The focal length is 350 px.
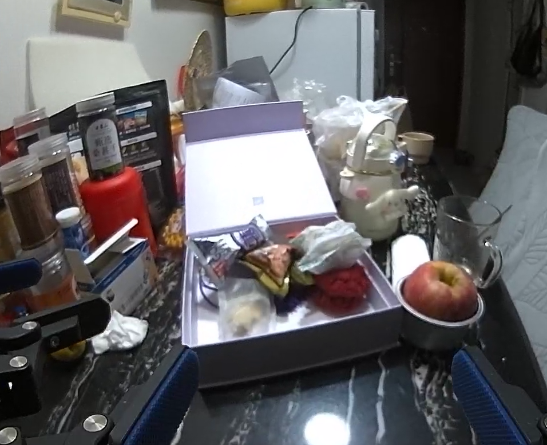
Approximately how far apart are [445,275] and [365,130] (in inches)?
9.32

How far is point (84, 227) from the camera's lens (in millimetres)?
421

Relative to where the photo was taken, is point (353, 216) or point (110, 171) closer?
point (110, 171)

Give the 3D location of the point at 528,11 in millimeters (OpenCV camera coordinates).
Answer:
(1595, -1468, 1565)

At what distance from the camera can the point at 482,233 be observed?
0.361m

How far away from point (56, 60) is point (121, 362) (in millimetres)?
556

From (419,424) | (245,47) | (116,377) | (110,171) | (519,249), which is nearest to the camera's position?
(419,424)

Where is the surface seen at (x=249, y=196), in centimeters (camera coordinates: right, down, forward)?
(-3.7, -3.9, 53.9)

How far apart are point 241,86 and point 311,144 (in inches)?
8.99

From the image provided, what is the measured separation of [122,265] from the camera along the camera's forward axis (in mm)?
423

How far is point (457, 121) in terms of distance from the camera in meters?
3.469

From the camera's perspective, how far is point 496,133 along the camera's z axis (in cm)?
271.2

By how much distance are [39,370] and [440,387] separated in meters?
0.331

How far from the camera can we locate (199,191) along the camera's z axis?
1.799ft

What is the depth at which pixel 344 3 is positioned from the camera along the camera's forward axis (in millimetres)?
1041

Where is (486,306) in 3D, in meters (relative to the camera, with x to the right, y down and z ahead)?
(0.271, 0.105, 0.383)

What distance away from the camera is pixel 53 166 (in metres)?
0.387

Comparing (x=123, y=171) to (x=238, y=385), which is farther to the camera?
(x=123, y=171)

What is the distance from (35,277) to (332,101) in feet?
3.642

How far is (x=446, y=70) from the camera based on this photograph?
3259 millimetres

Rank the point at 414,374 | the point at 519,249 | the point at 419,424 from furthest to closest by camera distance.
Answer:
the point at 519,249 > the point at 414,374 > the point at 419,424

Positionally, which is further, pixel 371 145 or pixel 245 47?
pixel 245 47

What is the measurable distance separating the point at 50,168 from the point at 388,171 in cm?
46.8
